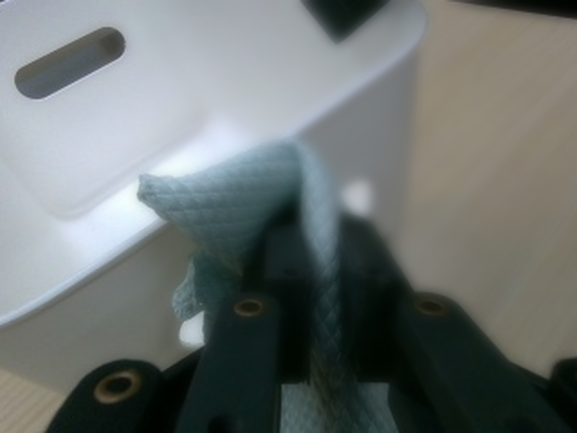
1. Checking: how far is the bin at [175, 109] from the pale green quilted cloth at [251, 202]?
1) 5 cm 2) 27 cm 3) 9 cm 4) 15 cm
2
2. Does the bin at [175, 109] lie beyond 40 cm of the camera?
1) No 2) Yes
1
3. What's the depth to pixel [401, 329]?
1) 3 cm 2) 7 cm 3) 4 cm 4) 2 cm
2
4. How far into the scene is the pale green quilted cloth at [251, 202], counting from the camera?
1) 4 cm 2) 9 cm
2
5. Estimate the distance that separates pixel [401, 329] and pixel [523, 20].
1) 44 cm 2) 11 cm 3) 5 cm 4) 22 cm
1
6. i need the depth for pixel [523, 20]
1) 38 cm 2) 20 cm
1
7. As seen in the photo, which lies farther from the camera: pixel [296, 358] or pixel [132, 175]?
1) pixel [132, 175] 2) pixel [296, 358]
1
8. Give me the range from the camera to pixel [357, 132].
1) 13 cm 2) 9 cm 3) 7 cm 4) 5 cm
1
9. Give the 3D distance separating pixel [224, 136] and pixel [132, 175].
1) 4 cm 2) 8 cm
2
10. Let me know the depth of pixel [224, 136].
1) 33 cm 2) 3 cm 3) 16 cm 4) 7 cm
1
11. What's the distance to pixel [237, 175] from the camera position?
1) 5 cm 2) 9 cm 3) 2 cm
2
